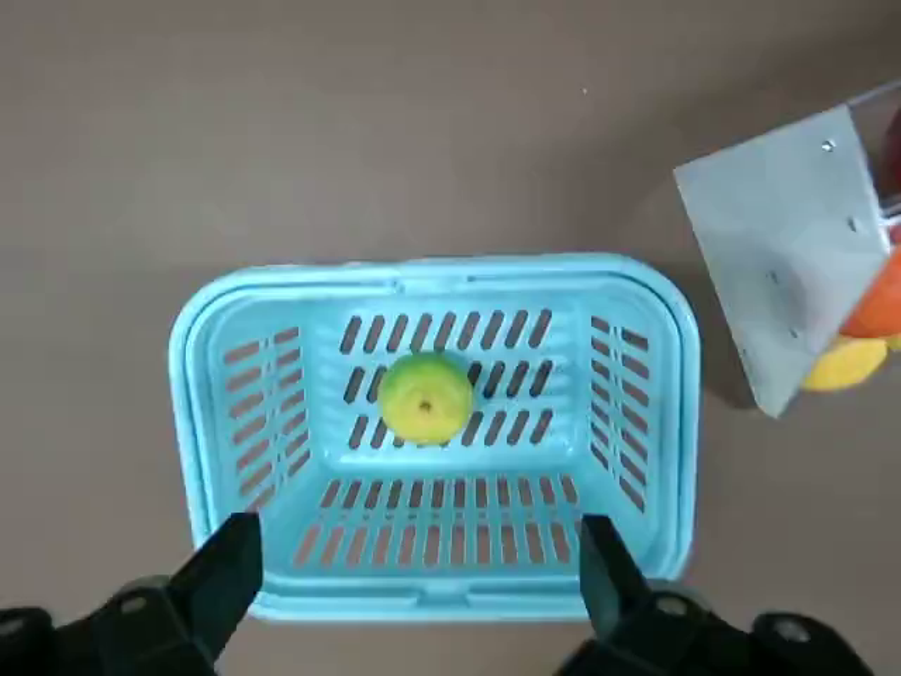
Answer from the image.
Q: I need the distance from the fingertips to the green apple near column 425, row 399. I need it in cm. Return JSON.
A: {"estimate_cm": 29.3}
